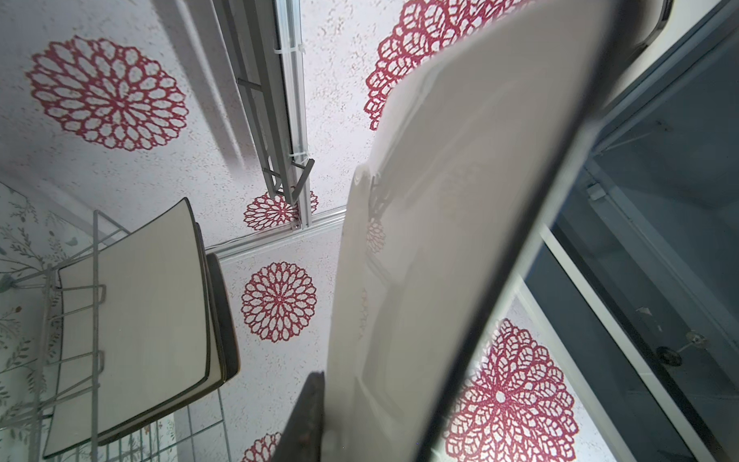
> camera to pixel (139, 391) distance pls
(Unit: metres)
0.263 m
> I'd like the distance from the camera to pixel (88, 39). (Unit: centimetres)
28.3 cm
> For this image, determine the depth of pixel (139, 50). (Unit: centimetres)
31.5 cm
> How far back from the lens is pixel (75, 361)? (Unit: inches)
11.4 in
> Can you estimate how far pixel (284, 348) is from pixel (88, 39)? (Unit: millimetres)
654 mm
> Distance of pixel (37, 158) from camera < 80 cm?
Yes
